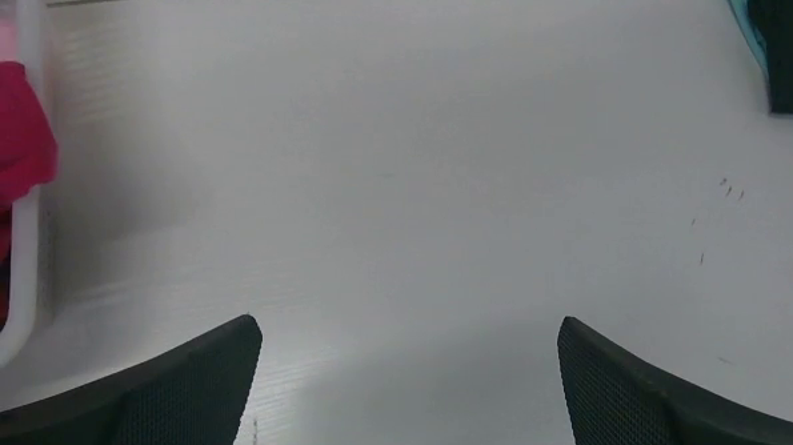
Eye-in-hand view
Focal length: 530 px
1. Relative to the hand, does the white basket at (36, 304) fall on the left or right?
Left.
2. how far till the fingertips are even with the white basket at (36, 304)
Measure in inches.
3.6 inches.
